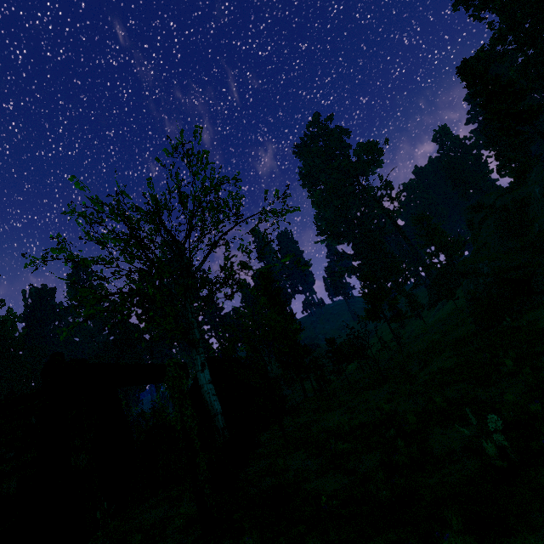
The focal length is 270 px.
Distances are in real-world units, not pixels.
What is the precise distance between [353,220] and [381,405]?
62013mm

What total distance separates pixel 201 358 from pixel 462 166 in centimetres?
8112

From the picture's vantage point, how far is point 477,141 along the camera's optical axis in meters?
75.4

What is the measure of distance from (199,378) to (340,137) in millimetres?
77743

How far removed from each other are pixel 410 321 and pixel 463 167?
4097cm

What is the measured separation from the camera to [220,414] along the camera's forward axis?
41.0ft

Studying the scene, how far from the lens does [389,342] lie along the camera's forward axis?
57625 mm

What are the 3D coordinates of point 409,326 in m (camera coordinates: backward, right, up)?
(-61.75, 31.16, -12.45)

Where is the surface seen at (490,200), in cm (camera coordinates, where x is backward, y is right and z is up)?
(-3234, 2593, 854)

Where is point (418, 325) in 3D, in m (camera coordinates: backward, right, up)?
(-54.66, 29.46, -10.85)

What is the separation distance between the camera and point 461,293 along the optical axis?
45906 millimetres

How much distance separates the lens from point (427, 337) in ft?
102

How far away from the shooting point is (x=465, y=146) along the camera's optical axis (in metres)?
78.1

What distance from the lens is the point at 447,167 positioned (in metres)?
72.1

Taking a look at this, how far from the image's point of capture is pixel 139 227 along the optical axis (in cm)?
1519

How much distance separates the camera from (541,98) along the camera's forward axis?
233ft
